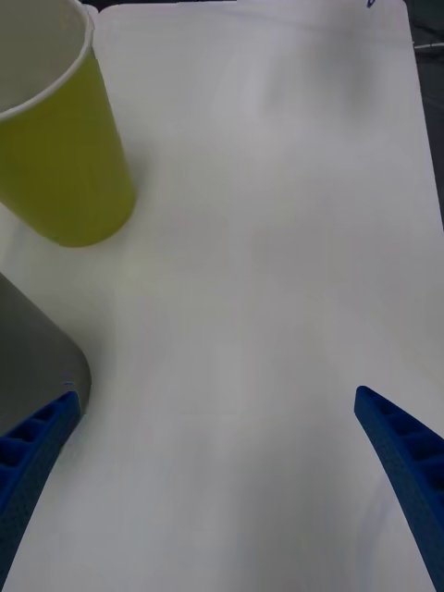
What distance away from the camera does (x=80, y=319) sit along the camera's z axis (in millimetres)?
466

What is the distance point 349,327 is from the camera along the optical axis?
436 mm

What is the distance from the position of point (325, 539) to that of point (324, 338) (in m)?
0.207

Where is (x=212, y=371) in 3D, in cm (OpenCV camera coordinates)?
(-1.0, 8.6, 42.7)

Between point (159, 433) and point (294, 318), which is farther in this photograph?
point (294, 318)

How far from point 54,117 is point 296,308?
325 mm

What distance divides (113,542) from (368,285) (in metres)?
0.406

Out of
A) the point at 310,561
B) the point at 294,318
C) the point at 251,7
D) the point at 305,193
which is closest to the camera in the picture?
the point at 310,561

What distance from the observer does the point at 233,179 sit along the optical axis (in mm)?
537

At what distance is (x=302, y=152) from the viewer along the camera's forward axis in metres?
0.547

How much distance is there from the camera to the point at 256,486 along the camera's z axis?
376mm

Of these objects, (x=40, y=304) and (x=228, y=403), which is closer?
(x=228, y=403)

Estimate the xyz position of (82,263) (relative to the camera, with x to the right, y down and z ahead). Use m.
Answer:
(-0.190, -0.048, 0.500)

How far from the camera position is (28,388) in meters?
0.291

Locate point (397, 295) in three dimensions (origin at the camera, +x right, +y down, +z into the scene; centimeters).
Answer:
(21.8, -0.3, 44.8)

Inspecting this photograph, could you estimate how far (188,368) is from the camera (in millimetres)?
431

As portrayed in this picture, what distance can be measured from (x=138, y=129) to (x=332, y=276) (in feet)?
1.295

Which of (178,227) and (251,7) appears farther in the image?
(251,7)

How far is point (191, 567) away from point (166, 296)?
29.4 centimetres

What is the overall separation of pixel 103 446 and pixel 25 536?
0.113 m

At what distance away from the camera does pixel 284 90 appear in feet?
1.982

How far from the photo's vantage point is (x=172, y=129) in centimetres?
58.9

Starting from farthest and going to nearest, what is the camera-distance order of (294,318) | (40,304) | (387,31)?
(387,31) → (40,304) → (294,318)
